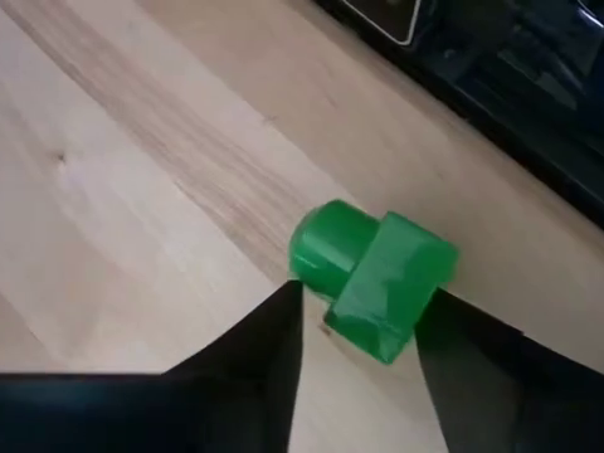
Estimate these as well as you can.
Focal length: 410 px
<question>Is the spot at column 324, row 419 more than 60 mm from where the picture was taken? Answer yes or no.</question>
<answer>Yes.</answer>
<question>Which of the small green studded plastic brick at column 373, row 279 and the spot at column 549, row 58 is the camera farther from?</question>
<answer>The spot at column 549, row 58.</answer>
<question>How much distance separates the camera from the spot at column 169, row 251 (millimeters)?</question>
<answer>~169 mm.</answer>
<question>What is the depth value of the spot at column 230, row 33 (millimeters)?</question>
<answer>~173 mm.</answer>
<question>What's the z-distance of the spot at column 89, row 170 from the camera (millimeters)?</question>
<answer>~181 mm.</answer>
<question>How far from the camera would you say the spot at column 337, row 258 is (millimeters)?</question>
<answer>~93 mm.</answer>
